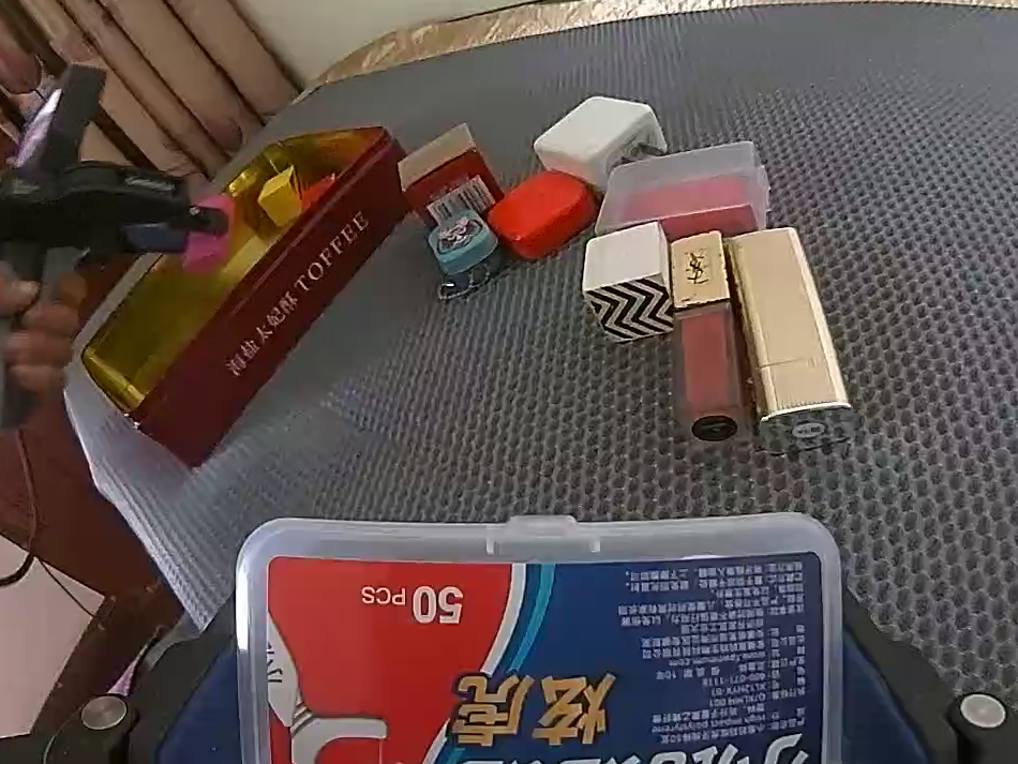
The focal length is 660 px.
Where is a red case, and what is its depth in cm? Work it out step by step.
Pixel: (540, 213)
Endpoints: (504, 244), (583, 182)
Size in pixels = √((583 − 504)² + (244 − 182)²) = 100 px
Actual size ≈ 5.0 cm
Depth = focal length × actual size ÷ size in pixels = 660 × 5.0 ÷ 100 = 33.0 cm
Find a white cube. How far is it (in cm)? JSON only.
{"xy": [599, 141], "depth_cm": 30.7}
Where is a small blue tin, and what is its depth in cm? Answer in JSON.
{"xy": [462, 249], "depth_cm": 31.9}
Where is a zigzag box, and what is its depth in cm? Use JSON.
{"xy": [628, 286], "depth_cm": 24.0}
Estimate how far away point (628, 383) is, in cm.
25.2
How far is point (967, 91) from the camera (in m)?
0.254
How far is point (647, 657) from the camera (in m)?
0.086
